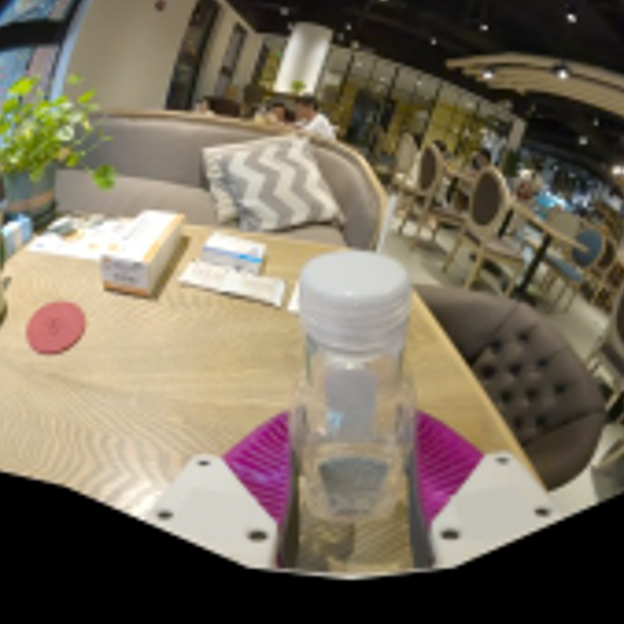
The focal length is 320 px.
Prompt: From the camera's point of view, is the wooden table at column 123, row 393 or the patterned cushion at column 271, row 179 farther away?
Response: The patterned cushion

Prompt: What depth would a depth sensor at the camera report for the point at column 323, row 27? Roughly is fine. Don't use digits.
Response: Three hundred forty-nine centimetres

Prompt: Is the point at column 304, row 208 further away from the camera than the point at column 404, row 241? Return a boolean.
Response: False

Prompt: So how far away from us is the point at column 492, row 90 in this picture? Roughly is fine. Don't use digits.
Response: Four hundred forty centimetres

